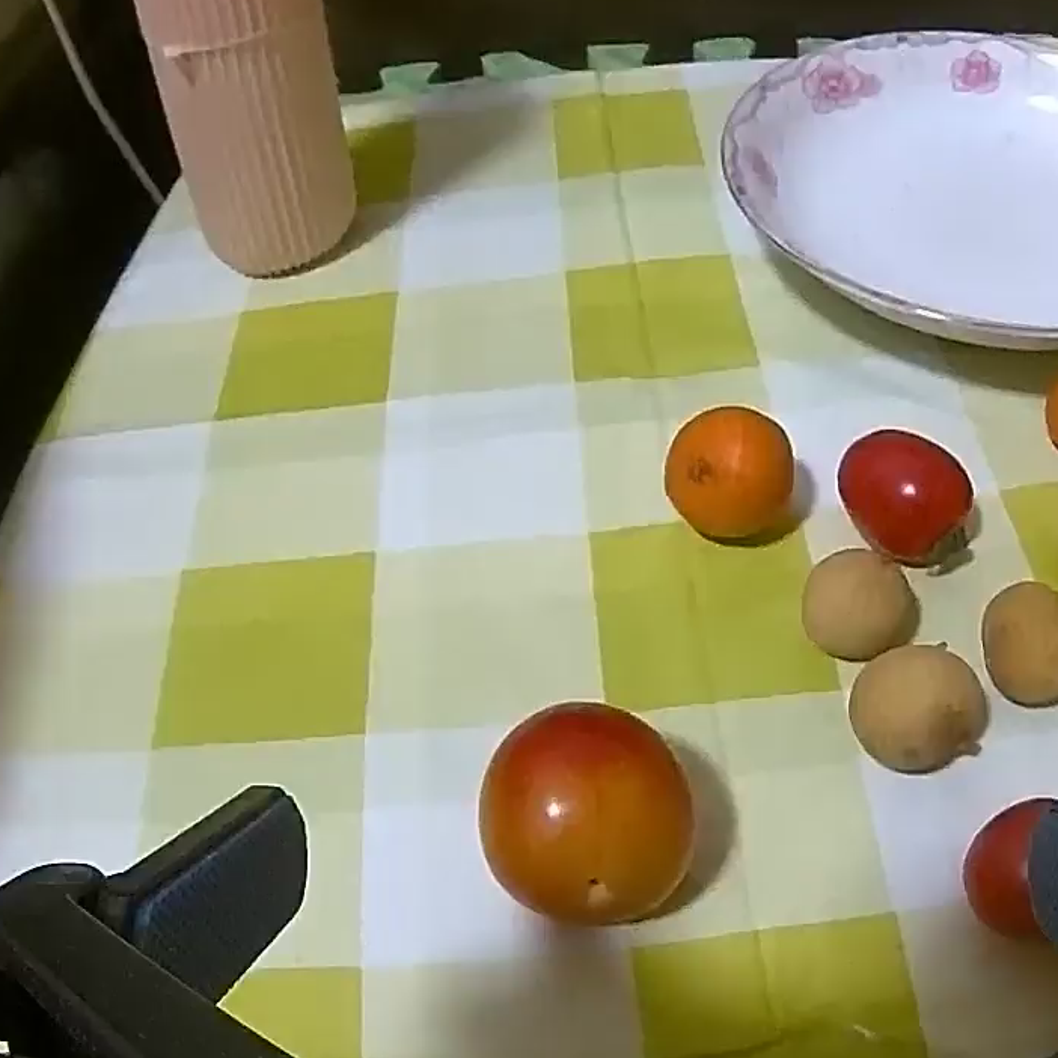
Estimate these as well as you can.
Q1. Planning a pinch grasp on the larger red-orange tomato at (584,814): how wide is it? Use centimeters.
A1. around 4.2 centimeters

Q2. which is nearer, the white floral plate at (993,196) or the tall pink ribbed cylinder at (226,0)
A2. the tall pink ribbed cylinder

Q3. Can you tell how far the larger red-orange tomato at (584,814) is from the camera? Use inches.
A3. around 8.0 inches

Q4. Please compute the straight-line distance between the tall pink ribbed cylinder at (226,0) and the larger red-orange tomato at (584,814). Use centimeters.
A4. around 25.5 centimeters

